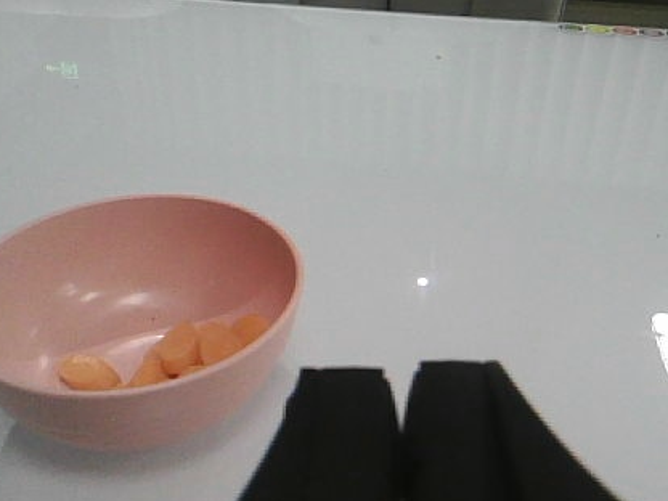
Which is at a greater distance from the camera, pixel <651, 109> or pixel <567, 310>? pixel <651, 109>
What distance is there between pixel <8, 312> and pixel <572, 118>? 44.8 cm
Of pixel <8, 312> and pixel <463, 24>, which has the smaller depth? pixel <8, 312>
Judge whether pixel <569, 105> lies more than 30 cm away from the camera. yes
Work out how far pixel <572, 118> is from the camera's viewpoint. 62.1 cm
